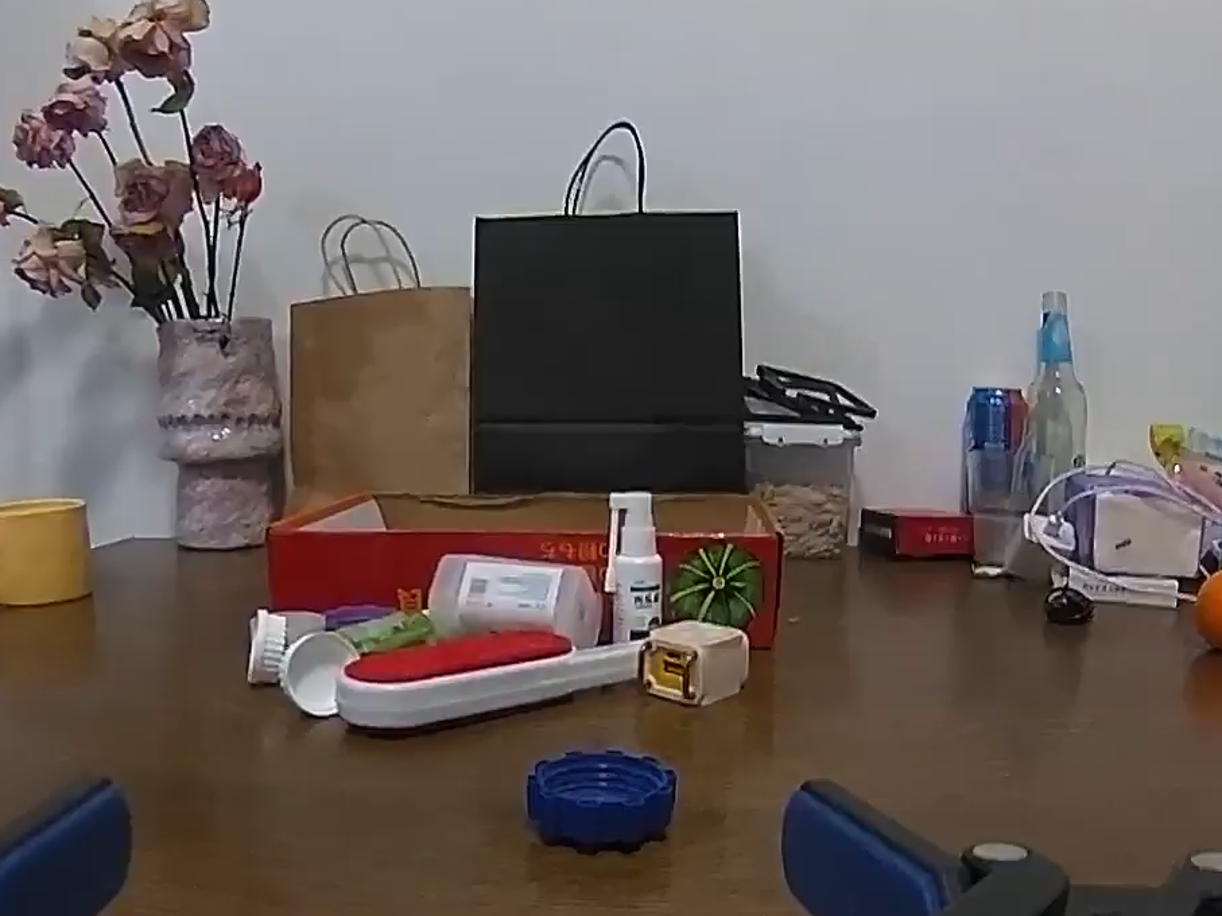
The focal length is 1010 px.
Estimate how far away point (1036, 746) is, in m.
0.406
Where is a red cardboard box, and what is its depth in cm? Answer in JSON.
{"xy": [349, 570], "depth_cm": 62.9}
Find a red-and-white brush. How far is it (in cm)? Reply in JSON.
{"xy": [458, 675], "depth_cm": 46.7}
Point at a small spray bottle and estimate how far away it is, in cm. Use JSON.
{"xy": [635, 570], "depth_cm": 56.6}
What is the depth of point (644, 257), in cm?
88.9
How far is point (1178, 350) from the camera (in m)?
0.871
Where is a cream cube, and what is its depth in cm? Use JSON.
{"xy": [695, 662], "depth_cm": 48.8}
